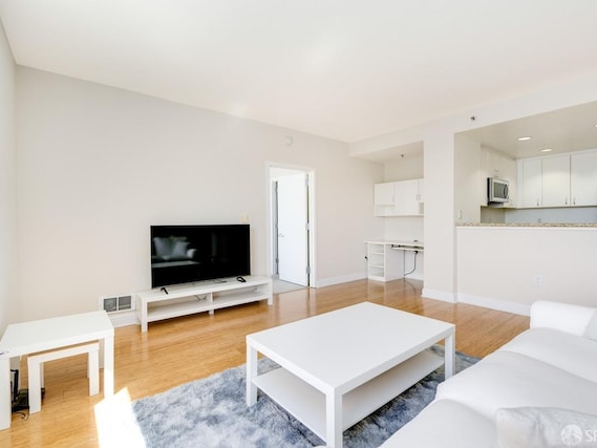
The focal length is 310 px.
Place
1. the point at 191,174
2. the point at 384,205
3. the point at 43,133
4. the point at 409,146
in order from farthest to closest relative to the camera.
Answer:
the point at 384,205 → the point at 409,146 → the point at 191,174 → the point at 43,133

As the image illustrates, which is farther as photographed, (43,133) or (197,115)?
(197,115)

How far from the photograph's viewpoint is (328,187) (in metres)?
5.17

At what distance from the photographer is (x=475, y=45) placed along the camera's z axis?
7.76 feet

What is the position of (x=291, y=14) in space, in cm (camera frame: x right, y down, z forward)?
(-4, -142, 207)

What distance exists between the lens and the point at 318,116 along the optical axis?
410cm

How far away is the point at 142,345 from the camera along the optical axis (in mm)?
2835

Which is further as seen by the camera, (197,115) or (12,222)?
(197,115)

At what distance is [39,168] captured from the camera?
2952 mm

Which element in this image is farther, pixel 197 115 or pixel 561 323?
pixel 197 115

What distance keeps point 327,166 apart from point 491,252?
2742mm

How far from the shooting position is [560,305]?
188 centimetres

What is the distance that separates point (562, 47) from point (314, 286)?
4.07 metres

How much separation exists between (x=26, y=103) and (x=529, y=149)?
642 centimetres

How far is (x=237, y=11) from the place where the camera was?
205 centimetres

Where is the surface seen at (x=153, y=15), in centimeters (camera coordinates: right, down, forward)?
(-97, -141, 212)

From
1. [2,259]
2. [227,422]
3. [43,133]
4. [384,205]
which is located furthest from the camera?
[384,205]

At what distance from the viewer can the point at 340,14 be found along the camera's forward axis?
6.74 ft

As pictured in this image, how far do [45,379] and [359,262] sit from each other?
4463 millimetres

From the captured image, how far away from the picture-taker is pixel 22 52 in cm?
266

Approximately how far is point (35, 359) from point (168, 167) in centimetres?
227

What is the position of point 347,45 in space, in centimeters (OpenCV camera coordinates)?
(40, -141, 241)

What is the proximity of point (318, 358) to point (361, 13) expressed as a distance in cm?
219
